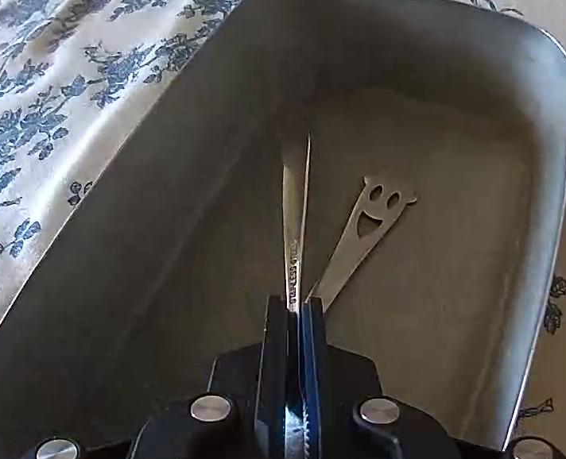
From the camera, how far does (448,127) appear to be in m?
0.19

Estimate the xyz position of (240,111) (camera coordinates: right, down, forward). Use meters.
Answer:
(-0.017, -0.046, 0.188)

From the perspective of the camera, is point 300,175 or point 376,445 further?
point 300,175

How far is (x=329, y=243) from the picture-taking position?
171 millimetres

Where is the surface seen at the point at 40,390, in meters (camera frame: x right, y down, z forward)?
(-0.072, 0.049, 0.128)

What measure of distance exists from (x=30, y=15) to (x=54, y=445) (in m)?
0.34

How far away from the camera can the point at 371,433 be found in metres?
0.08

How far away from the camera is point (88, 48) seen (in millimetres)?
261

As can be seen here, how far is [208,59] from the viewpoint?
161 millimetres

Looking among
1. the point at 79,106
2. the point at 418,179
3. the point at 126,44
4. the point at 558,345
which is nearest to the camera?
the point at 558,345

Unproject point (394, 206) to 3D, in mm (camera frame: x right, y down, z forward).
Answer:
(40, -8, 173)

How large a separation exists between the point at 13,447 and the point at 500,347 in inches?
6.03

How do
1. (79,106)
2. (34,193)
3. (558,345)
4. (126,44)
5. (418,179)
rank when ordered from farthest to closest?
1. (126,44)
2. (79,106)
3. (34,193)
4. (418,179)
5. (558,345)

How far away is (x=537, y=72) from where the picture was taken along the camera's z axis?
0.15 m

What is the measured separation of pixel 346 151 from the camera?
0.19 metres

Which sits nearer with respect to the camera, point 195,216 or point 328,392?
point 328,392

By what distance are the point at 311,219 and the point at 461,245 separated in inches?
2.15

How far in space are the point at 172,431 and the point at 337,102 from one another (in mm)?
162

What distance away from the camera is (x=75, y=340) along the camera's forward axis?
138 mm

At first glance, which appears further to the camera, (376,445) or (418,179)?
(418,179)

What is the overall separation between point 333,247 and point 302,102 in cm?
7.2

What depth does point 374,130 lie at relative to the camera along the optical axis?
0.19m

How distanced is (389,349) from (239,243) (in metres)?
0.07
